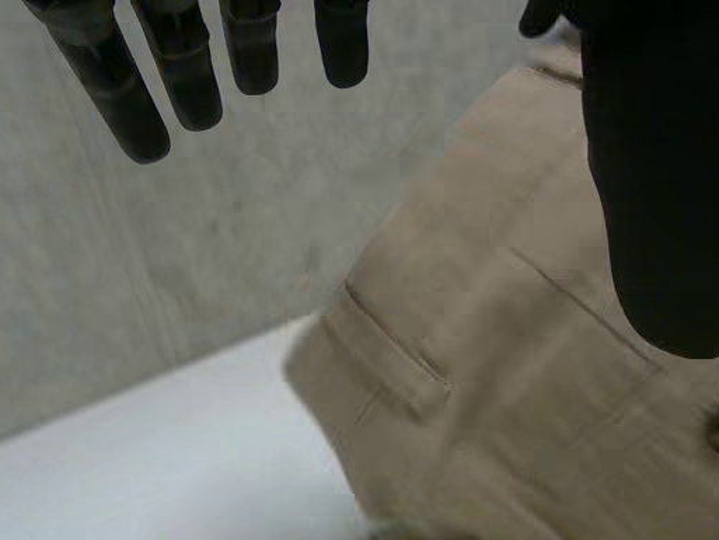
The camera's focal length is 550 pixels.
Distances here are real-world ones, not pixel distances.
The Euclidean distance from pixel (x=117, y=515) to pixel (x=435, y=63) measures 69.7 centimetres.
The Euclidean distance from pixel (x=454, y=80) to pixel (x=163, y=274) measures 50.9 centimetres.
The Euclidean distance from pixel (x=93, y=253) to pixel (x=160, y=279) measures 7.9 centimetres.
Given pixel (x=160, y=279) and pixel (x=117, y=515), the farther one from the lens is pixel (x=160, y=279).
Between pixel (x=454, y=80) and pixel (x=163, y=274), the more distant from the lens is pixel (x=454, y=80).
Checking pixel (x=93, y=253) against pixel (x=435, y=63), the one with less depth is pixel (x=93, y=253).
